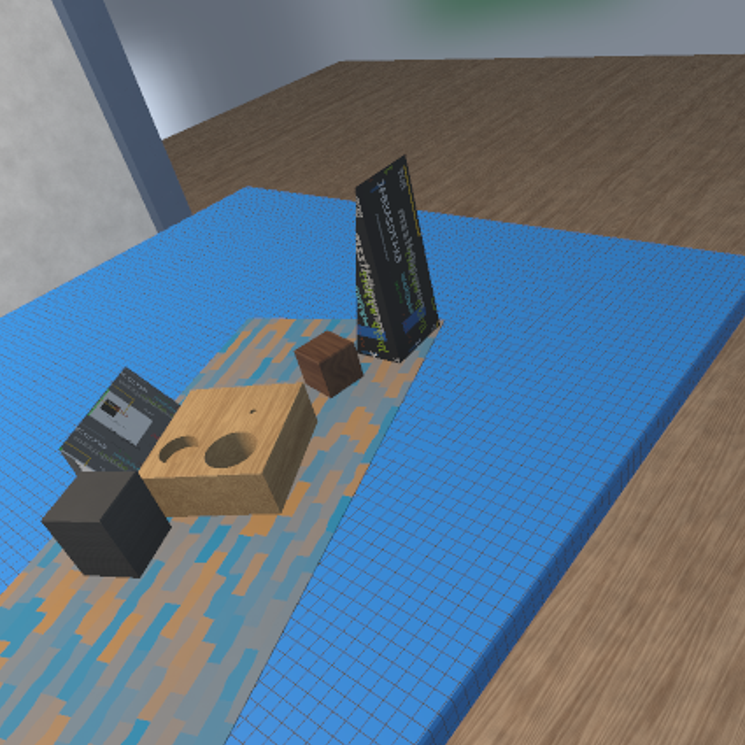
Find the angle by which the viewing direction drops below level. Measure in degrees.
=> About 33°.
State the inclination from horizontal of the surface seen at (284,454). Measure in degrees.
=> About 90°.
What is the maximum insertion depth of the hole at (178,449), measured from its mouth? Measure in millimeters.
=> About 12 mm.
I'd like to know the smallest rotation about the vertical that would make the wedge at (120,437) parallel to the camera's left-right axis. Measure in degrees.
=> About 78°.
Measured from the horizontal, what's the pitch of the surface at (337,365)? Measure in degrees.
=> About 89°.
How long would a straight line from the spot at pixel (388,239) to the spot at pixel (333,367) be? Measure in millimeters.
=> About 123 mm.
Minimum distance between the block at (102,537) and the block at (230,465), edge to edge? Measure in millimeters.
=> About 10 mm.
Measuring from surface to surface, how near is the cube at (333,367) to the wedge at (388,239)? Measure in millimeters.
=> About 22 mm.
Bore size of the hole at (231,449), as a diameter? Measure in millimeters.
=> About 42 mm.
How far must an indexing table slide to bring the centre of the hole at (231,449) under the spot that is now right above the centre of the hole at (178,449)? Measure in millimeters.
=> About 46 mm.
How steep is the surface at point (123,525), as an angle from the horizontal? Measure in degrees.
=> About 90°.
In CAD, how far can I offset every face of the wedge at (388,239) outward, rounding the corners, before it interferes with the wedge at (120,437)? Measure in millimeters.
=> About 170 mm.
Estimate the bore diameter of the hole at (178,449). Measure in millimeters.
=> About 32 mm.
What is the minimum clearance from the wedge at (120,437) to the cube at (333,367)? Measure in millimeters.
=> About 114 mm.
